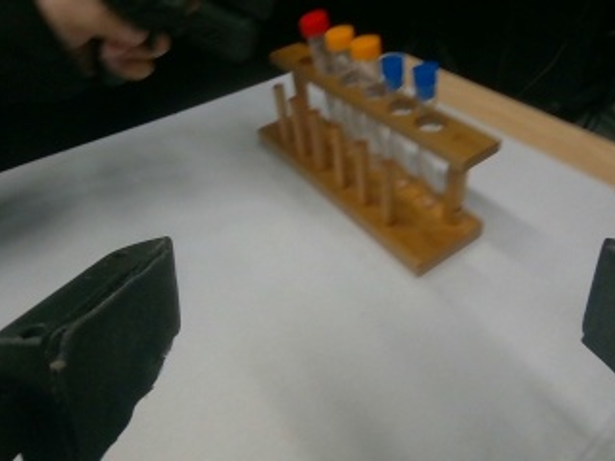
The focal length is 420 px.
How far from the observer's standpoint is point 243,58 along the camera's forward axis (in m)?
0.281

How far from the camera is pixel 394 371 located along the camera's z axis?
245mm

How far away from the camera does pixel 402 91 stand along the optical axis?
0.952ft

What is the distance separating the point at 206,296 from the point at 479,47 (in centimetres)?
151.1

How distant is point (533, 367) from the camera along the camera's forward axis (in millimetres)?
235

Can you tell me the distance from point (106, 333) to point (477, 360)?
0.752 feet

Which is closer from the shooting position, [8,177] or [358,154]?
[358,154]

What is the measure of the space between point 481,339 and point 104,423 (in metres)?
0.236

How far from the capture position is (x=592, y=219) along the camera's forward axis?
1.019 feet

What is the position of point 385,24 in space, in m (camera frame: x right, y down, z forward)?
(0.263, -0.696, 1.387)

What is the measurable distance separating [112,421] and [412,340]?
21.6 cm

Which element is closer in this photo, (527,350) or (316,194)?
(527,350)

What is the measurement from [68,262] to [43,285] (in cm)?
2.5

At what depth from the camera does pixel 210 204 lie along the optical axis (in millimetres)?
383

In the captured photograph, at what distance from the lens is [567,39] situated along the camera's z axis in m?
1.278

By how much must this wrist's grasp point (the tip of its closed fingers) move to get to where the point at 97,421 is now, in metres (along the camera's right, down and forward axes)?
(-0.049, 0.023, -0.046)

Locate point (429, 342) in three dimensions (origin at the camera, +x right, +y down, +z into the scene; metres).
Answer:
(0.076, 0.070, 0.256)

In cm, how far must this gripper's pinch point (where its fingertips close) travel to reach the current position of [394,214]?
20.6

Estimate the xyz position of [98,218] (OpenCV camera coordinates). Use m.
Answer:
(-0.186, -0.011, 0.388)

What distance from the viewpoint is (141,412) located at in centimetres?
25.0

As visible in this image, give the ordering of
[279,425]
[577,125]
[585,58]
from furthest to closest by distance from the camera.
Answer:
[577,125] → [585,58] → [279,425]

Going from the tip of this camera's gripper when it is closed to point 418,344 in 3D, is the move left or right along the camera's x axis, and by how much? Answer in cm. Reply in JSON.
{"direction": "right", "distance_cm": 5.2}

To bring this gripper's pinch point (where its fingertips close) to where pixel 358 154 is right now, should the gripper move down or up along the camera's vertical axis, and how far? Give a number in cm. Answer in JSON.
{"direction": "up", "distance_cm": 6.1}

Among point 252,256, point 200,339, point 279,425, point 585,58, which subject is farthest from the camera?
point 585,58

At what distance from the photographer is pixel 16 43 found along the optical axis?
0.979 ft

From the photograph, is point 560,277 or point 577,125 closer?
point 560,277

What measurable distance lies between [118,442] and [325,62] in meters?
0.301
